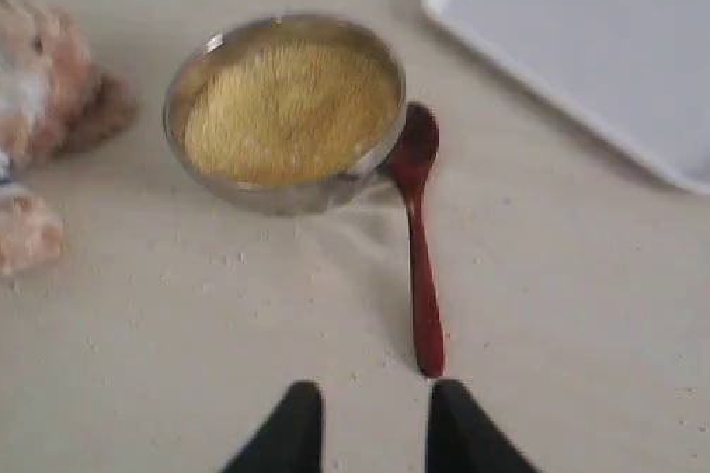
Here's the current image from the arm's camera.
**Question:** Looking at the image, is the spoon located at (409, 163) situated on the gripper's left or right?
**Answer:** right

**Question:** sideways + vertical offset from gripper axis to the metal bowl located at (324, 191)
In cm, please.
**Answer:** 2.6 to the left; 3.0 down

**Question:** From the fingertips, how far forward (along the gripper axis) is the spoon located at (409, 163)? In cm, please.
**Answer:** 30.2

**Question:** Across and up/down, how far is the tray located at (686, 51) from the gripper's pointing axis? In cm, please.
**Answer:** 20.3 to the right; 3.2 up

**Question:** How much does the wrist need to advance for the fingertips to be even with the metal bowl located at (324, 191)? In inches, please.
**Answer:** 10.1

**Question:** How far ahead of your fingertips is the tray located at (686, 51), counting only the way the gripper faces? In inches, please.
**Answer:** 14.3

